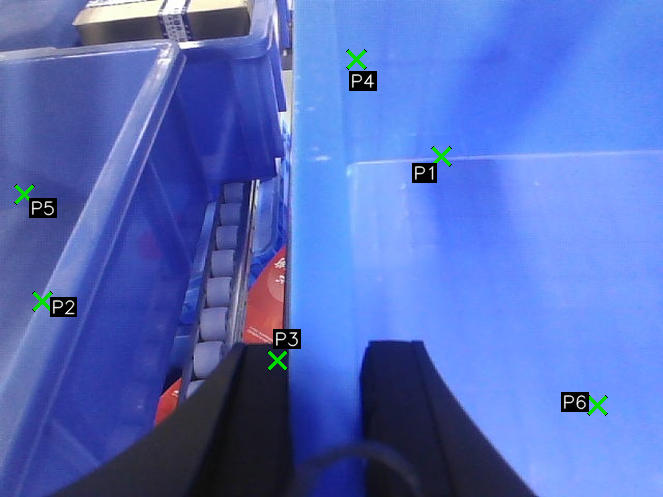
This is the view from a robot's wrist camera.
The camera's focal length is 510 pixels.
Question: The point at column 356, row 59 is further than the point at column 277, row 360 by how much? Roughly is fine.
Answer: around 7 in

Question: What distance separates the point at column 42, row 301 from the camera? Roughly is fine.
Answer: around 10 in

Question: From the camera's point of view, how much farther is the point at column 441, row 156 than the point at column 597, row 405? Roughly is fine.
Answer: around 3 in

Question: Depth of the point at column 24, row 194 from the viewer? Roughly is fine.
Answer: around 21 in

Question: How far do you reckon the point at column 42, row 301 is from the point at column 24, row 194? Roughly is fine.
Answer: around 13 in

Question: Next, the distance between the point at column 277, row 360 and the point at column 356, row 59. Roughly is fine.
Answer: around 9 in

